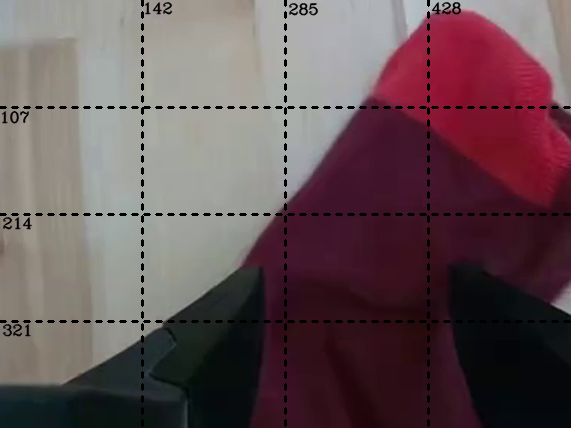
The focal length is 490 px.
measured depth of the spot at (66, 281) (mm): 132
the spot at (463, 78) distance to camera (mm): 128
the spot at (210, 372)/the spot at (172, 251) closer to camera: spot at (210, 372)
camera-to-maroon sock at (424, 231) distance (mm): 126
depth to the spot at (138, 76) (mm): 141
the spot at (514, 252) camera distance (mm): 123
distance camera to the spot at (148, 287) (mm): 131
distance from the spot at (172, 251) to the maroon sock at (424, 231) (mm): 66
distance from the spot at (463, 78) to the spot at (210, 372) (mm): 101
